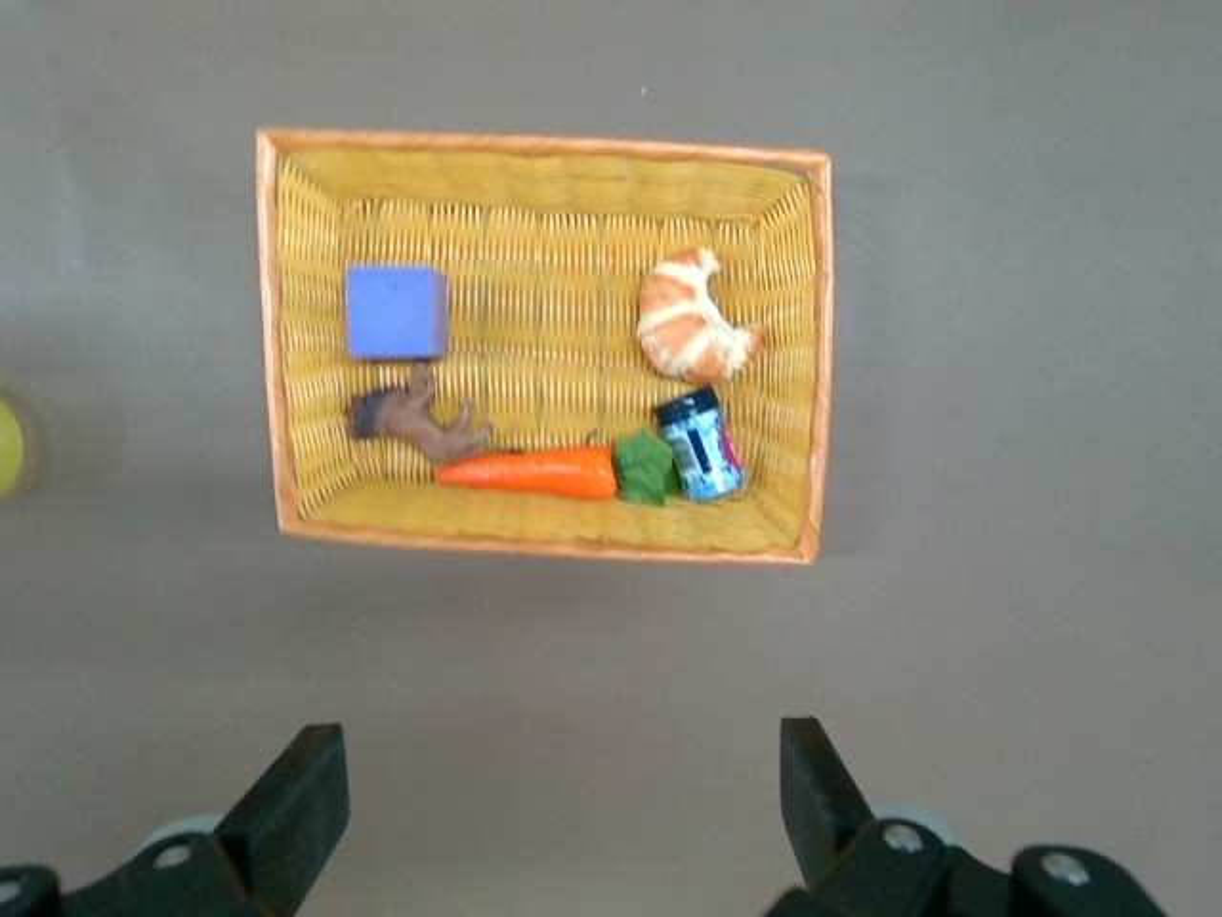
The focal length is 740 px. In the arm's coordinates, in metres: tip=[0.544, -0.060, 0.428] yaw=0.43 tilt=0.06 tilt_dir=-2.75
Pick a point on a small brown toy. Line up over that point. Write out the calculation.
Small brown toy: pixel (392, 411)
Spot straight below the gripper: (626, 481)
Error right in the image ≈ -0.175 m
Error up in the image ≈ 0.054 m
Image right, in the arm's axes = (cos(yaw), sin(yaw)) = (cos(0.43), sin(0.43)) = (0.909, 0.417)
Image up, in the arm's axes = (-sin(yaw), cos(yaw)) = (-0.417, 0.909)
Move = error right × image right + error up × image up = -0.175 × (0.909, 0.417) + 0.054 × (-0.417, 0.909) = (-0.182, -0.024) m
New position = tip + move = (0.544, -0.060) + (-0.182, -0.024) = (0.362, -0.084) m
Distance to move = √((-0.182)² + (-0.024)²) = 0.184 m
Lined up already (within 0.02 m)? 0.184 ≥ 0.02, so no
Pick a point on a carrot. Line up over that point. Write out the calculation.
Carrot: pixel (575, 469)
Spot straight below the gripper: (626, 481)
Error right in the image ≈ -0.037 m
Error up in the image ≈ 0.010 m
Image right, in the arm's axes = (cos(yaw), sin(yaw)) = (cos(0.43), sin(0.43)) = (0.909, 0.417)
Image up, in the arm's axes = (-sin(yaw), cos(yaw)) = (-0.417, 0.909)
Move = error right × image right + error up × image up = -0.037 × (0.909, 0.417) + 0.010 × (-0.417, 0.909) = (-0.038, -0.006) m
New position = tip + move = (0.544, -0.060) + (-0.038, -0.006) = (0.506, -0.066) m
Distance to move = √((-0.038)² + (-0.006)²) = 0.038 m
Lined up already (within 0.02 m)? 0.038 ≥ 0.02, so no
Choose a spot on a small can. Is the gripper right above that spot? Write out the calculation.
Small can: pixel (694, 421)
Spot straight below the gripper: (626, 481)
Error right in the image ≈ 0.050 m
Error up in the image ≈ 0.045 m
Image right, in the arm's axes = (cos(yaw), sin(yaw)) = (cos(0.43), sin(0.43)) = (0.909, 0.417)
Image up, in the arm's axes = (-sin(yaw), cos(yaw)) = (-0.417, 0.909)
Move = error right × image right + error up × image up = 0.050 × (0.909, 0.417) + 0.045 × (-0.417, 0.909) = (0.027, 0.062) m
New position = tip + move = (0.544, -0.060) + (0.027, 0.062) = (0.571, 0.002) m
Distance to move = √(0.027² + 0.062²) = 0.068 m
Lined up (within 0.02 m)? 0.068 ≥ 0.02, so no
